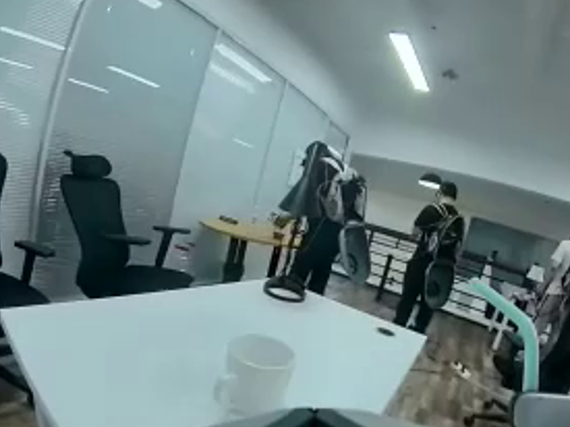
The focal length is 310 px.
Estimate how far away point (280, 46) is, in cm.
284.1
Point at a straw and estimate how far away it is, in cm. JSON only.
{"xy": [529, 345], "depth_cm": 16.2}
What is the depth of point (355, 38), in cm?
356.0
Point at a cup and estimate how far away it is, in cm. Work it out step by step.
Position in the image: (260, 369)
Edge pixels: (224, 373), (288, 383)
Size in the image = sqrt((288 - 224)**2 + (383 - 373)**2) = 65 px
Physical size ~ 8.5 cm
Distance = focal length * physical size / size in the image = 310 * 8.5 / 65 = 40.5 cm
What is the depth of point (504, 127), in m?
3.721
